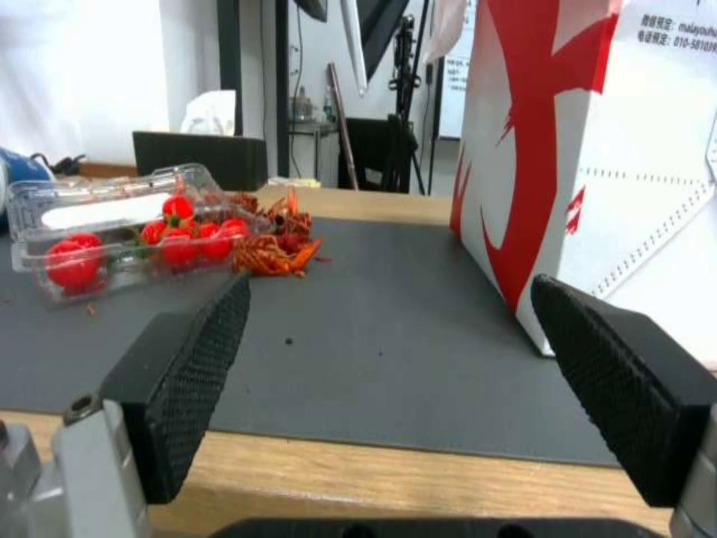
From where the camera is, is pixel column 435, row 181 the more distant one compared to the scraps at column 272, row 249? -> Yes.
From where the camera is, is pixel column 404, row 334 the more distant one compared to the tub at column 126, row 232? -> No.
From where the camera is, is pixel column 32, row 397 the more distant one compared to pixel column 400, row 498? -> Yes.
From where the camera is, is pixel column 140, row 408 the more distant one compared to pixel column 246, row 400? -> No.
camera to pixel column 148, row 442 distance pls -> 72 mm.
